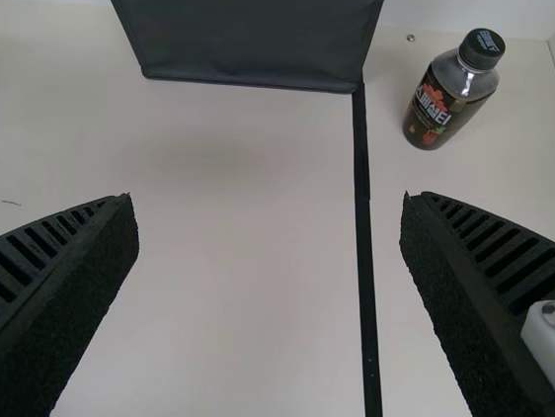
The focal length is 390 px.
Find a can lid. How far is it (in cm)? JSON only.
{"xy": [481, 48], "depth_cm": 36.8}
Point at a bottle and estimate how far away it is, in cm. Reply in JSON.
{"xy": [459, 80], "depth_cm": 39.5}
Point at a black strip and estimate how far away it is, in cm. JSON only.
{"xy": [360, 149], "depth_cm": 50.1}
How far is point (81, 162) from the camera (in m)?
0.467
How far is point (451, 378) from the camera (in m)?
0.395
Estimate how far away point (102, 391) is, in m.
0.368
